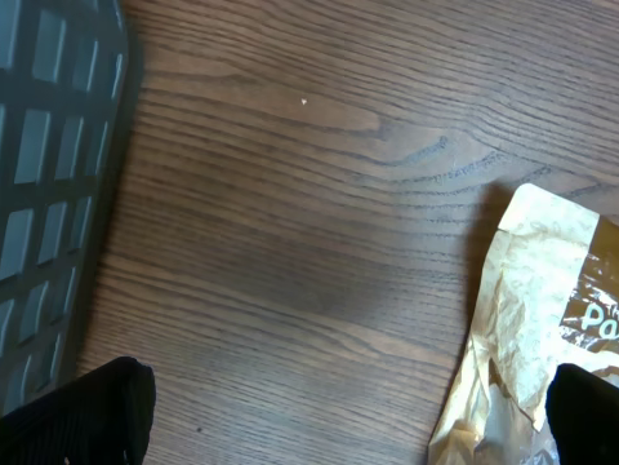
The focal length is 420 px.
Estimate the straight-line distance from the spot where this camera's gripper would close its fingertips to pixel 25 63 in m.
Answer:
0.139

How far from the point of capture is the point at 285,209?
0.813 ft

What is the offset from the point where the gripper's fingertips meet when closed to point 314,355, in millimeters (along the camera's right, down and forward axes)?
(-4, 42, 165)

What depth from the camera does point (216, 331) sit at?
0.864 ft

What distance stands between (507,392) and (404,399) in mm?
66

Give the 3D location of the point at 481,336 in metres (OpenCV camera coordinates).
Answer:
(0.096, 0.058, 0.227)

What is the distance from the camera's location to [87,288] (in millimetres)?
257

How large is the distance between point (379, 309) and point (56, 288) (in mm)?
168

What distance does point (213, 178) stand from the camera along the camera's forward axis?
0.818 feet

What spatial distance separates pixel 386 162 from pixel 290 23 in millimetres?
93

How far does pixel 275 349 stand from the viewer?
0.261 metres

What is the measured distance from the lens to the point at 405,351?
0.253 metres

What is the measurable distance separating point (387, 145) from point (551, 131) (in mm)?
93

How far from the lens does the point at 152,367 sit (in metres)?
0.271

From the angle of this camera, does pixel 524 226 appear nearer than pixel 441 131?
Yes

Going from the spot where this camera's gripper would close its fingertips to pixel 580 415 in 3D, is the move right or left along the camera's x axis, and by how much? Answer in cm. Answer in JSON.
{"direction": "right", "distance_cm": 4.7}

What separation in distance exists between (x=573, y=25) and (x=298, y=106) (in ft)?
0.519

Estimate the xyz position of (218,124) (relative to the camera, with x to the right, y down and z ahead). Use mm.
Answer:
(-51, -61, 245)

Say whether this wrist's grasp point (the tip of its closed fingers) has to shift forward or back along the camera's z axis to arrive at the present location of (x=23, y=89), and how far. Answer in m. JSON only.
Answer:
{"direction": "forward", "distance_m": 0.048}

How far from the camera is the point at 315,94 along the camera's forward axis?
23.7 cm

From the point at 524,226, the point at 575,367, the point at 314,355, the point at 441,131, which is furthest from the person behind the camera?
the point at 314,355

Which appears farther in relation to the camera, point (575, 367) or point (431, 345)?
point (431, 345)

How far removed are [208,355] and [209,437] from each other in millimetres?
56

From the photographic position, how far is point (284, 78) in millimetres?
237

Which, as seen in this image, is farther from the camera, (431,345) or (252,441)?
(252,441)

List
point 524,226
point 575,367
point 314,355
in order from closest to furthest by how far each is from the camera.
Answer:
point 575,367, point 524,226, point 314,355

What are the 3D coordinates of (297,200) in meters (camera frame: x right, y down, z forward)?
(-0.007, -0.018, 0.246)
